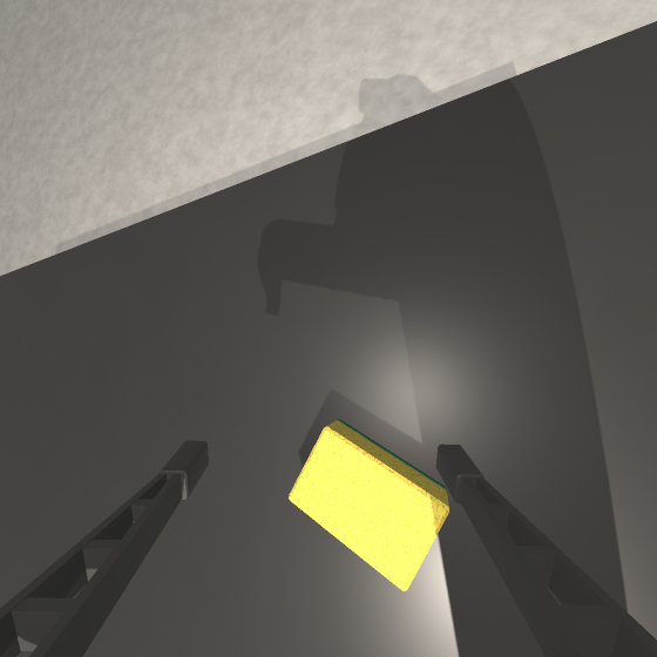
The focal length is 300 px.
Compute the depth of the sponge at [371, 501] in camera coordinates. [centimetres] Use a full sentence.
The sponge at [371, 501] appears at a camera distance of 18.9 cm.
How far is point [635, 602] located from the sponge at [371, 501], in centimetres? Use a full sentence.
The direct distance between point [635, 602] and the sponge at [371, 501] works out to 15.6 cm.
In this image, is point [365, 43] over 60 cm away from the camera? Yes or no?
yes
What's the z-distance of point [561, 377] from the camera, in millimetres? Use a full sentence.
Looking through the camera, point [561, 377] is about 194 mm away.
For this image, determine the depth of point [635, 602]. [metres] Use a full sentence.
Looking through the camera, point [635, 602] is about 0.170 m away.
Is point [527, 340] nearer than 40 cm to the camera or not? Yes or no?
yes
